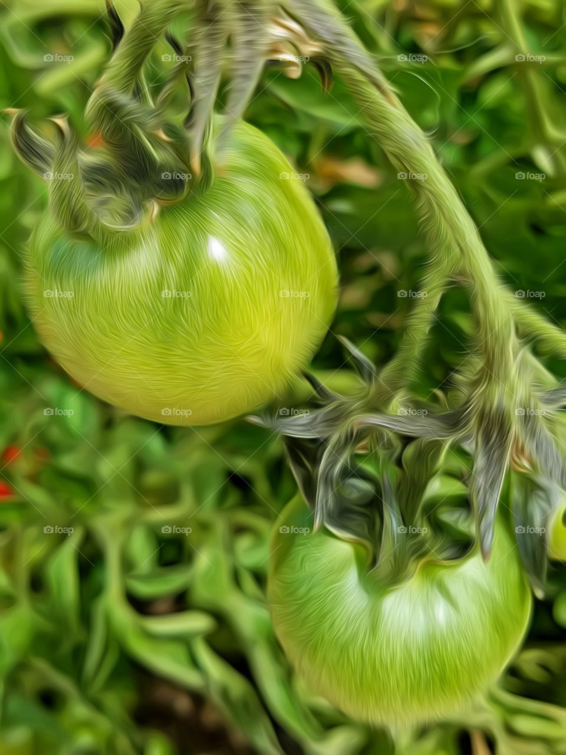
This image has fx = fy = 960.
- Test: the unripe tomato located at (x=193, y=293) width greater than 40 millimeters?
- yes
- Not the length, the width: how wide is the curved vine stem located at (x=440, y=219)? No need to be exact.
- 9 millimeters
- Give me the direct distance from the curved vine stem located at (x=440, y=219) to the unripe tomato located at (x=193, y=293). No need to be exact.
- 53 millimeters
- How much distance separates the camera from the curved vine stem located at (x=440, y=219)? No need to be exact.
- 196 millimeters
